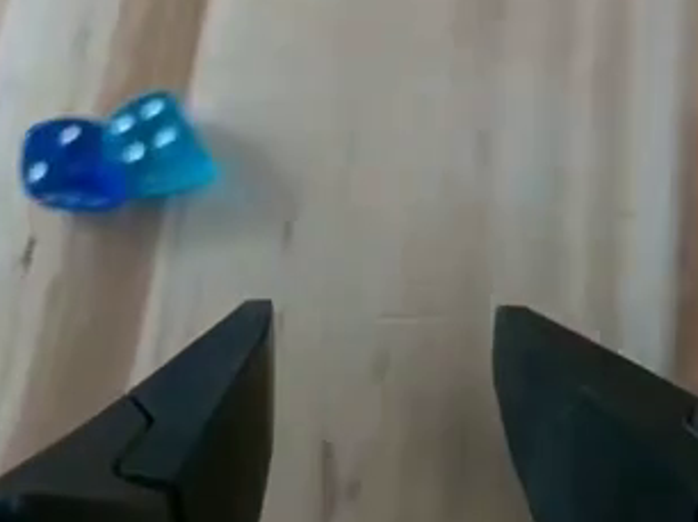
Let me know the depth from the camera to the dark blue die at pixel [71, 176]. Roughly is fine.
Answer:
13 cm
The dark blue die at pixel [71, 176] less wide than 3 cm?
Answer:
yes
